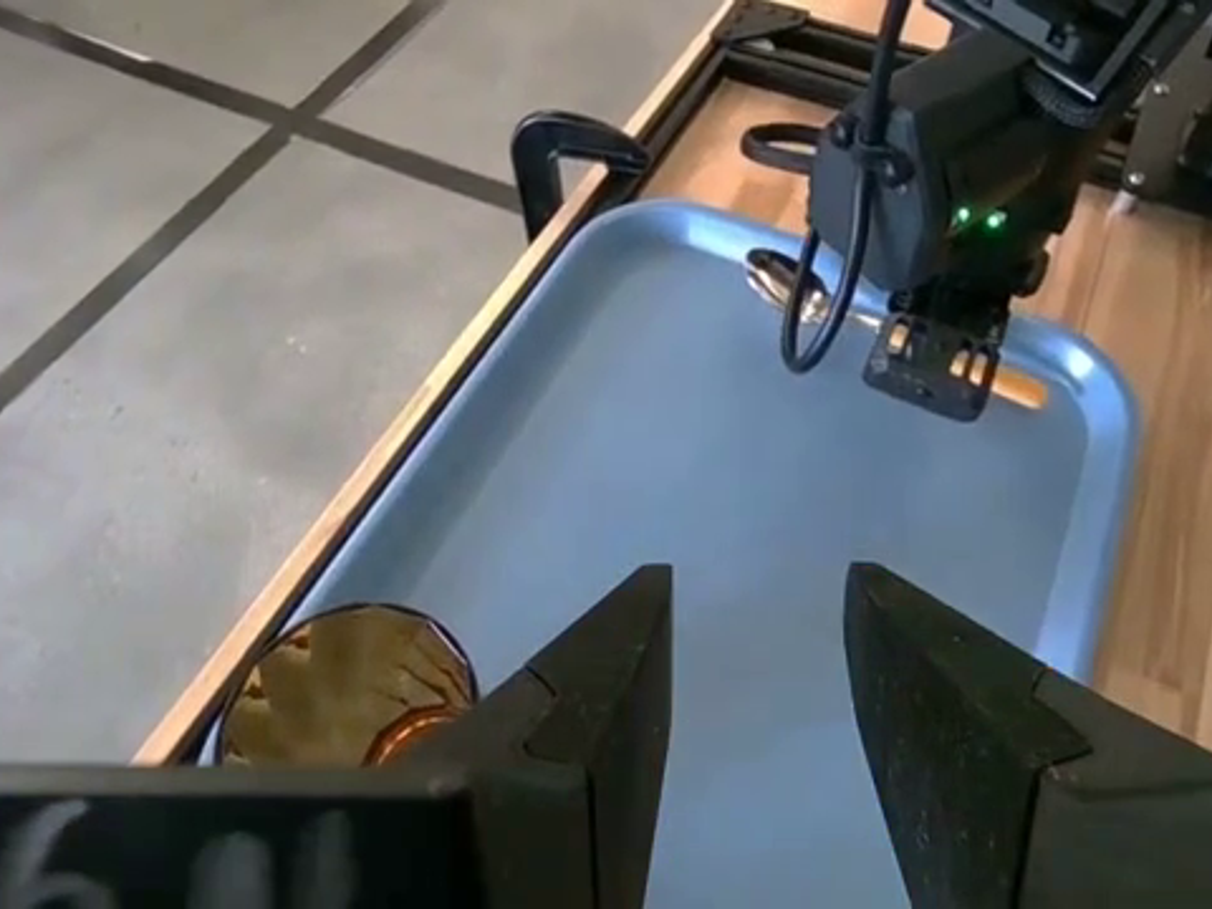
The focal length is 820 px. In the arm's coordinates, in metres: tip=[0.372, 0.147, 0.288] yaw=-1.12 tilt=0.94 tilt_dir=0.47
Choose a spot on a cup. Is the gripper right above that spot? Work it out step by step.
Cup: pixel (337, 708)
Spot straight below the gripper: (735, 880)
Offset right in the picture ≈ -0.141 m
Offset up in the picture ≈ 0.040 m
Picture right, in the arm's axes = (cos(yaw), sin(yaw)) = (cos(-1.12), sin(-1.12)) = (0.436, -0.900)
Picture up, in the arm's axes = (-sin(yaw), cos(yaw)) = (0.900, 0.436)
Move = offset right × picture right + offset up × picture up = -0.141 × (0.436, -0.900) + 0.040 × (0.900, 0.436) = (-0.025, 0.144) m
New position = tip + move = (0.372, 0.147) + (-0.025, 0.144) = (0.347, 0.291) m
Distance to move = √((-0.025)² + 0.144²) = 0.146 m
Lined up (within 0.02 m)? 0.146 ≥ 0.02, so no
